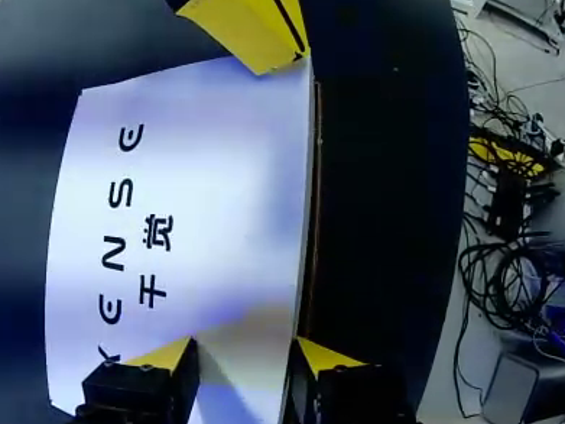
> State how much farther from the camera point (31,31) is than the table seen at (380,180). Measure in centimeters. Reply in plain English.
Roughly 5.7 cm farther from the camera.
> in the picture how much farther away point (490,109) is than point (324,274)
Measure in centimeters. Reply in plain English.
I'd say 78.1 cm.
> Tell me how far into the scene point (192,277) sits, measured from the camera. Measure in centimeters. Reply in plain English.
Depth: 10.7 cm.
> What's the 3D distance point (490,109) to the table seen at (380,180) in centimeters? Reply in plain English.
Estimated: 115.7 cm.
